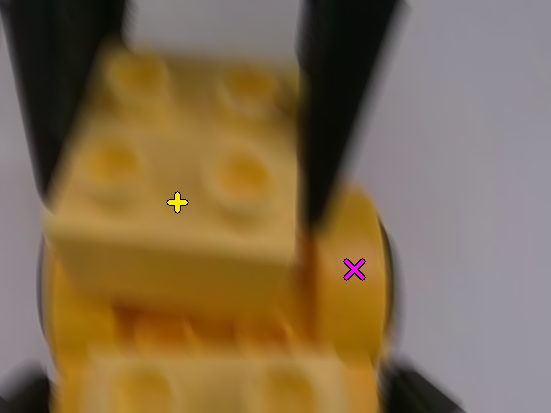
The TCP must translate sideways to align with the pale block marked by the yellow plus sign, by 0.5 centimeters left.
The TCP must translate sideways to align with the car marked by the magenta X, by 2.2 centimeters right.
